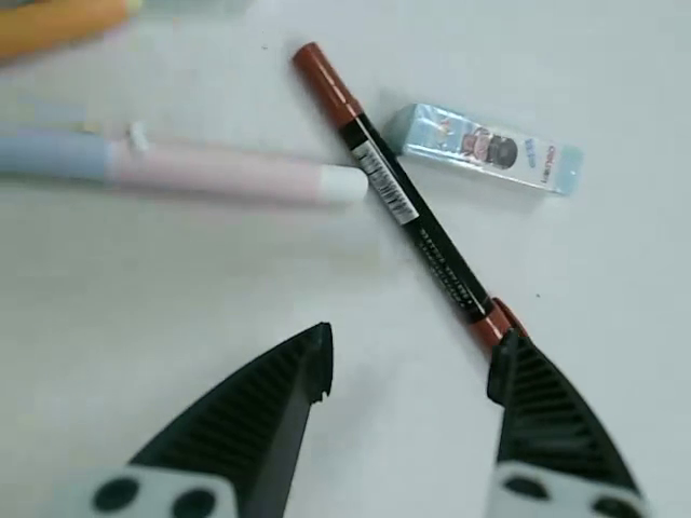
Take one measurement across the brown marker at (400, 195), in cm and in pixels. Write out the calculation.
Real size ≈ 1.1 cm
Endpoints: (388, 205), (414, 186)
Size in pixels = √((414 - 388)² + (205 - 186)²) = 32 px
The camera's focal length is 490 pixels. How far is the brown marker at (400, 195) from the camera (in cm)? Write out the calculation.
Depth = focal length · real size / size in pixels = 490 · 1.1 / 32 = 16.8 cm
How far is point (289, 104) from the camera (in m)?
0.164
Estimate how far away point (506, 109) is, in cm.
18.3
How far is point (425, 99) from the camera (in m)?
0.175
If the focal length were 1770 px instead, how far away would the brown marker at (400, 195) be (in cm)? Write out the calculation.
Depth = focal length · real size / size in pixels = 1770 · 1.1 / 32 = 60.8 cm
